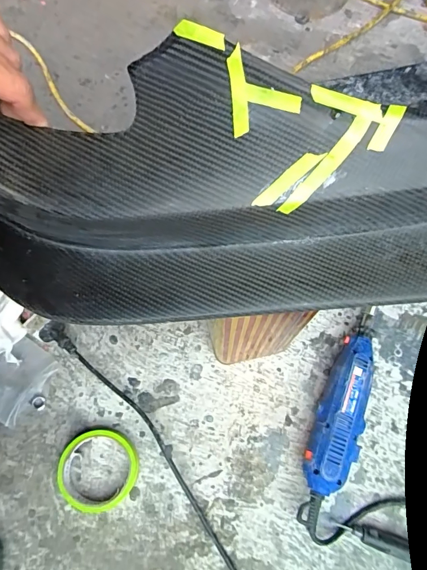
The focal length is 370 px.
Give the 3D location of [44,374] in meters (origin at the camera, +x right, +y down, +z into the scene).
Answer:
(-0.217, 0.115, 0.479)

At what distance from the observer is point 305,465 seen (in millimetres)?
428

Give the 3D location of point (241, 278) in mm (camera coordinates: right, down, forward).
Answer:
(20, -5, 265)

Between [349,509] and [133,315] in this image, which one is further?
[349,509]

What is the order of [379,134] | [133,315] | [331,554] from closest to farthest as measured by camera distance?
1. [379,134]
2. [133,315]
3. [331,554]

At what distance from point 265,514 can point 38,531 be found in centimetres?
26.9

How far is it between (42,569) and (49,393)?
0.640 ft

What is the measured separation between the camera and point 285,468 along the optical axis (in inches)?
18.15

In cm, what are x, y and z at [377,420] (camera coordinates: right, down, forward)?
(21.2, 17.5, 48.0)

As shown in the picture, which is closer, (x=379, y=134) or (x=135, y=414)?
(x=379, y=134)

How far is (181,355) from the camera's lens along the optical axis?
1.675ft

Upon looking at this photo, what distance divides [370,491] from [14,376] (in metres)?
0.47

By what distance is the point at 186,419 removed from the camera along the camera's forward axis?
0.48 meters

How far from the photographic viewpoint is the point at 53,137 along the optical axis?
0.25m

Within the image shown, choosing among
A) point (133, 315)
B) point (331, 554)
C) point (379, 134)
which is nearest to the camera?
point (379, 134)

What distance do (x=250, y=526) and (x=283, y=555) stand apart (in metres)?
0.05

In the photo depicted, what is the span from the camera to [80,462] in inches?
18.38

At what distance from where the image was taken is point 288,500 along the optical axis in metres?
0.45

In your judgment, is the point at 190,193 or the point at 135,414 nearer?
the point at 190,193

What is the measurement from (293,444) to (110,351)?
27.0 cm

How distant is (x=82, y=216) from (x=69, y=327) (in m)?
0.33

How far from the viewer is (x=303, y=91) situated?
22.8 centimetres

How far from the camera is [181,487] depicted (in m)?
0.46
